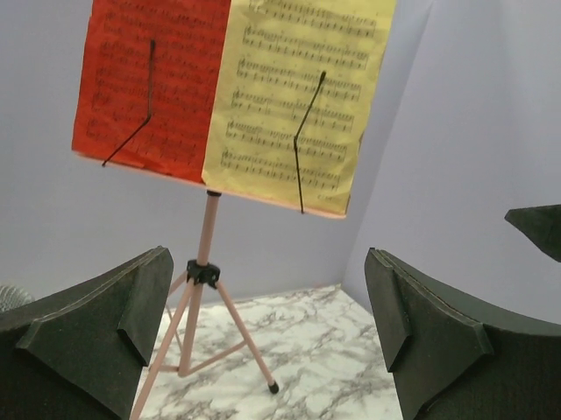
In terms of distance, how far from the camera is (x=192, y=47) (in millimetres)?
463

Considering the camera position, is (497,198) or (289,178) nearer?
(289,178)

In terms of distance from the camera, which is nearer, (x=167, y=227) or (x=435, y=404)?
(x=435, y=404)

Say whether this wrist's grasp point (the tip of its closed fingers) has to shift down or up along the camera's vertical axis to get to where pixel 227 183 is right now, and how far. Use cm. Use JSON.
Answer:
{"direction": "up", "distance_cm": 6.2}

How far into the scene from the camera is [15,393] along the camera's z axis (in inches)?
2.58

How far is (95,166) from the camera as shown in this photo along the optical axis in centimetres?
68.3

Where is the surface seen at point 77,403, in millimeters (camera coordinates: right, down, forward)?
(-51, 47, 84)

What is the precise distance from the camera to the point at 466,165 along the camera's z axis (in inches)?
34.85

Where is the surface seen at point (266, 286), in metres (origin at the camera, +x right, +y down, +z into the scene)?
(-0.054, 0.223, 1.061)

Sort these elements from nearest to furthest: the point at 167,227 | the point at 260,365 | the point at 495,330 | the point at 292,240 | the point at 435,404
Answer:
the point at 495,330 < the point at 435,404 < the point at 260,365 < the point at 167,227 < the point at 292,240

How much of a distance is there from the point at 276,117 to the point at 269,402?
1.845 feet

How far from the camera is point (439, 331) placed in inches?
3.33

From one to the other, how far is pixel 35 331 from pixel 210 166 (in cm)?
42.4

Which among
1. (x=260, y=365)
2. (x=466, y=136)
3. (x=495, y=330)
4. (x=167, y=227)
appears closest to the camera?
(x=495, y=330)

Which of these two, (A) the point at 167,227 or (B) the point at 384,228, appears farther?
(B) the point at 384,228

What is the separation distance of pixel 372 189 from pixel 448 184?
0.262 meters

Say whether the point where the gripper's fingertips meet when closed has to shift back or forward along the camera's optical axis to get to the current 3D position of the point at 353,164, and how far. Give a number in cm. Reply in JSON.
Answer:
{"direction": "forward", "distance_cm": 32.5}

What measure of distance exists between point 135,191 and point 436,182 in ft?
2.558

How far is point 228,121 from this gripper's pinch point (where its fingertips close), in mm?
361

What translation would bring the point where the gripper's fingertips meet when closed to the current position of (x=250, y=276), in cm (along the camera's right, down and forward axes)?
(-9.1, 16.2, 85.9)

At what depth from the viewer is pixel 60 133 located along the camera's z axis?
63.0 centimetres

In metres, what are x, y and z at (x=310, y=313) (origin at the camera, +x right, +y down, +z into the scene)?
(0.081, 0.296, 1.021)

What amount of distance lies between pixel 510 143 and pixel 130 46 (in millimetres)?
816

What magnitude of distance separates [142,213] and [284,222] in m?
0.394

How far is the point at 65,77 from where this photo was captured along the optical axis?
23.77 inches

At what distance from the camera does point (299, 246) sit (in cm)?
106.9

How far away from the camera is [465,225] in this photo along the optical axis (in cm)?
88.9
